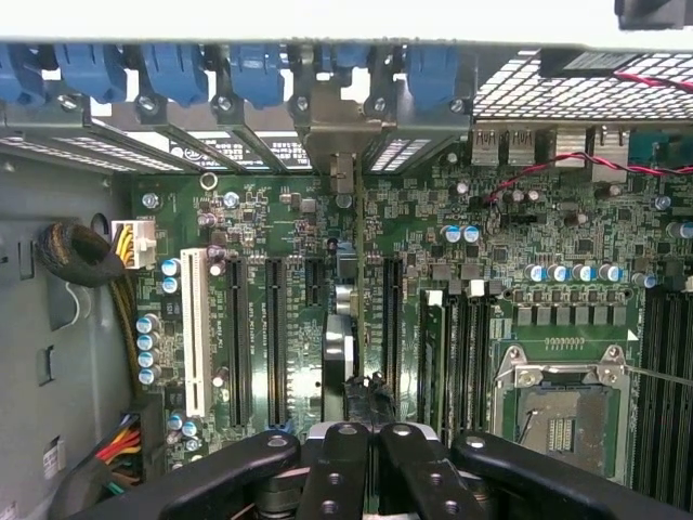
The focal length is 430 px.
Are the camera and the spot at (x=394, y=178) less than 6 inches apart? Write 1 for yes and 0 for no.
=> 0
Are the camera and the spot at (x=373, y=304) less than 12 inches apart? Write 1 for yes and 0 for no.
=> 1
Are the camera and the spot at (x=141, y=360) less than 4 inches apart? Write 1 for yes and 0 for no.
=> 0
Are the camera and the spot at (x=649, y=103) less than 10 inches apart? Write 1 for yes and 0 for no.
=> 1
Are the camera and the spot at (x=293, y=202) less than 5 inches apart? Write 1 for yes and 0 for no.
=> 0
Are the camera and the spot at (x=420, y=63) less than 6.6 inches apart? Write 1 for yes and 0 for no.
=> 1
